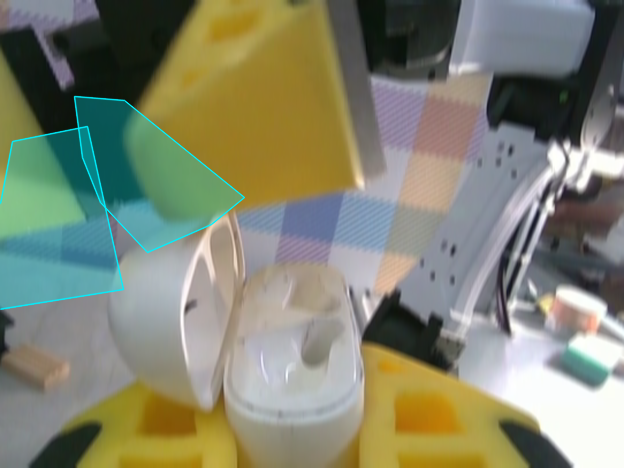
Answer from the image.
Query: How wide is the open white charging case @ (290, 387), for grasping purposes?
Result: 4.0 cm
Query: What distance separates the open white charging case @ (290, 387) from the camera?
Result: 6.0 cm
